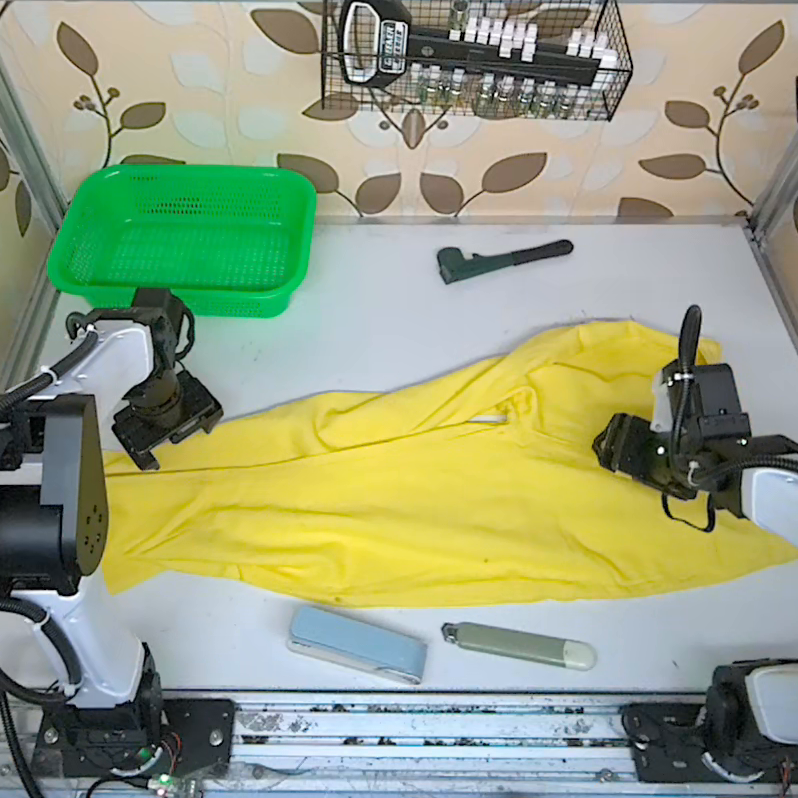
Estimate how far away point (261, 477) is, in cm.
93.1
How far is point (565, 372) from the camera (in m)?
1.009
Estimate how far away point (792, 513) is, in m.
0.582
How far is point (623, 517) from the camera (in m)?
0.908
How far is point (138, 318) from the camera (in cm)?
70.9
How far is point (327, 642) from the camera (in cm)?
77.5
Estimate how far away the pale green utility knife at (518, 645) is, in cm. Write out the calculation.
Real span ≈ 16.9 cm
Edges: (441, 632), (596, 658)
Apparent span = √((596 − 441)² + (658 − 632)²) = 157 px
Focal length ≈ 740 px
Distance = focal length × real span / apparent span = 740 × 16.9 / 157 = 79.7 cm
